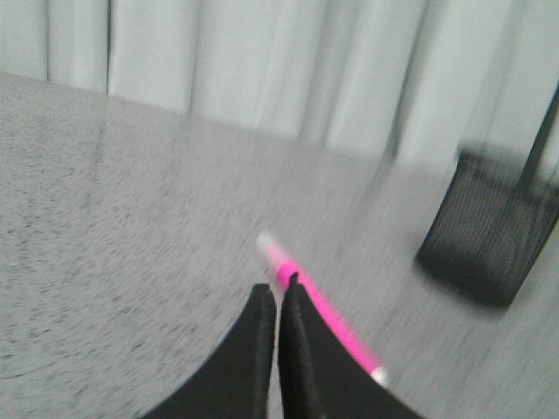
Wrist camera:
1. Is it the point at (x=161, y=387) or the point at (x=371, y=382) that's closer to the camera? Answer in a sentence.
The point at (x=371, y=382) is closer.
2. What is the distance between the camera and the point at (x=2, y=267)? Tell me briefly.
About 0.237 m from the camera.
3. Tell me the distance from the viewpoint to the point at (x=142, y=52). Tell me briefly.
Somewhere near 0.549 m.
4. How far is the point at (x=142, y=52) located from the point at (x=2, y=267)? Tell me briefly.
Just about 0.381 m.
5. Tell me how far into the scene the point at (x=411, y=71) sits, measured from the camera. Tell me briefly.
Looks like 0.625 m.
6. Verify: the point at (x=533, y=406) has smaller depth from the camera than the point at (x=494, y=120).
Yes
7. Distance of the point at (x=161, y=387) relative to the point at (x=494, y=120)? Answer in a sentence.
My estimate is 0.639 m.
